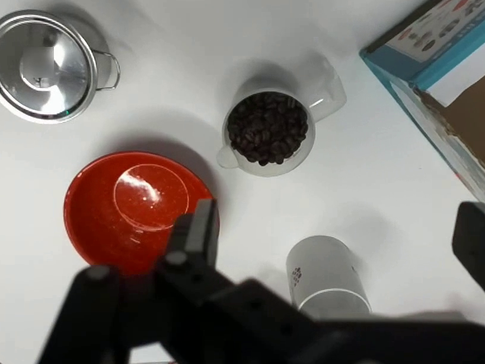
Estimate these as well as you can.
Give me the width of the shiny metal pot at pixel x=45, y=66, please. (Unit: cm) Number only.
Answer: 11
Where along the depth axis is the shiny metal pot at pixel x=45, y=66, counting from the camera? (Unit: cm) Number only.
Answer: 38
